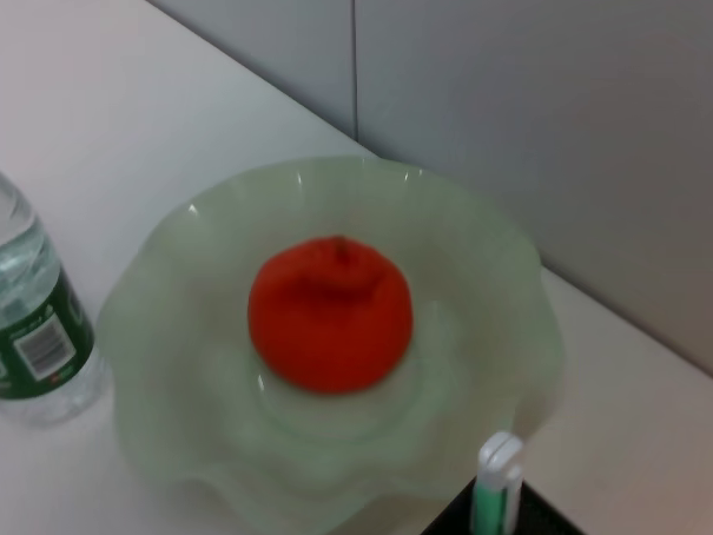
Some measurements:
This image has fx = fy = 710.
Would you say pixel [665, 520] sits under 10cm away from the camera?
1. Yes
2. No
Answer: 2.
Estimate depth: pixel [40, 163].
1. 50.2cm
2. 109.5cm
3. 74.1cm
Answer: 1.
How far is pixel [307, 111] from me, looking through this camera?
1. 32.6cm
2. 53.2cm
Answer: 2.
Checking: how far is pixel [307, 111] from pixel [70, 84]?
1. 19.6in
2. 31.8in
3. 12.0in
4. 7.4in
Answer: 4.
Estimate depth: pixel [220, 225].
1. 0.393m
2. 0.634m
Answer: 1.
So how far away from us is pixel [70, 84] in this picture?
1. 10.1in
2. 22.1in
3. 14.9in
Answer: 2.
